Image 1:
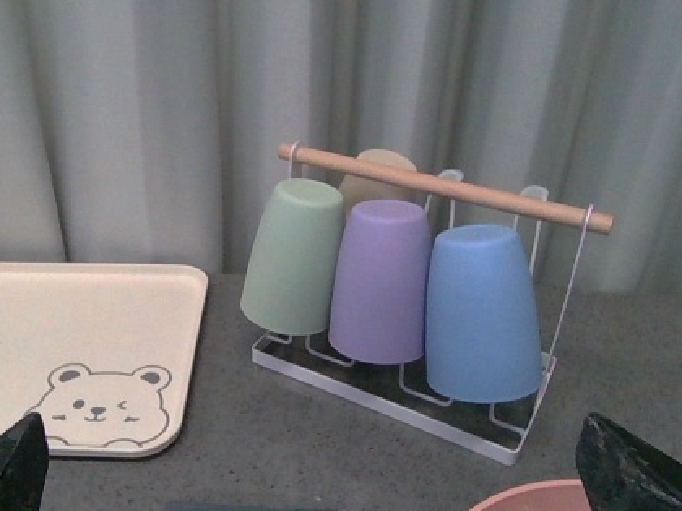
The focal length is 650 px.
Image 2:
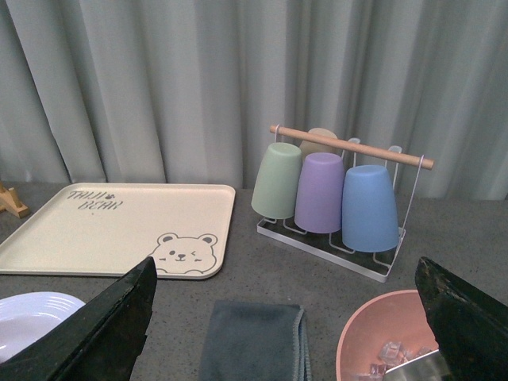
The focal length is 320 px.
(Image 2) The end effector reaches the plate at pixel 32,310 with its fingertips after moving 28 cm left, 25 cm down and 19 cm forward.
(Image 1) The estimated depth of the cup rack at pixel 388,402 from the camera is 51 cm.
